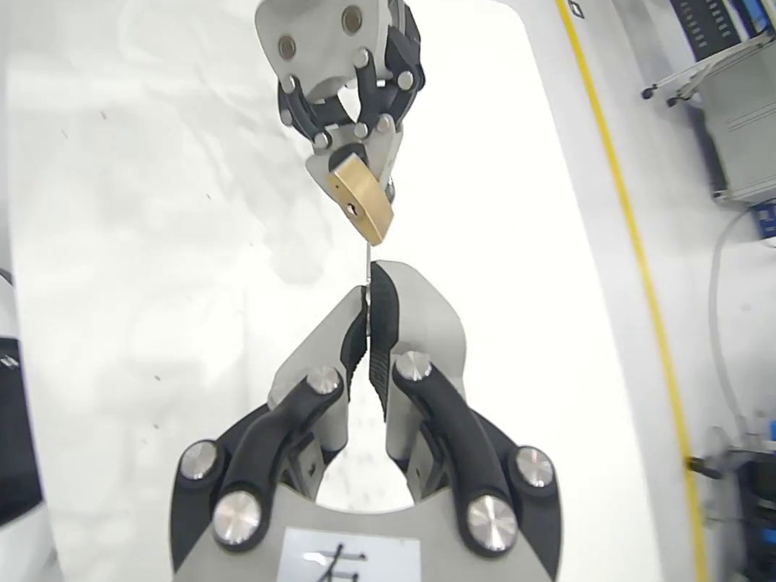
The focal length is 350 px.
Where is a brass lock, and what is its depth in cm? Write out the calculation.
Position in the image: (358, 192)
Opposite edges: (339, 165), (386, 233)
Size in pixels = √((386 − 339)² + (233 − 165)²) = 83 px
Physical size ≈ 4.5 cm
Depth = focal length × physical size / size in pixels = 350 × 4.5 / 83 = 19.0 cm
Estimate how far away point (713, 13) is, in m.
1.984
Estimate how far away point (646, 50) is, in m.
2.429
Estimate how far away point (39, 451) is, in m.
0.217
